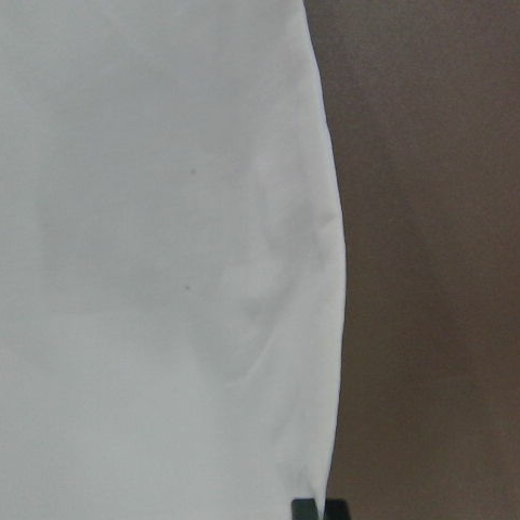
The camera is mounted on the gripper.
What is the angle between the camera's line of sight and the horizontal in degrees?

84 degrees.

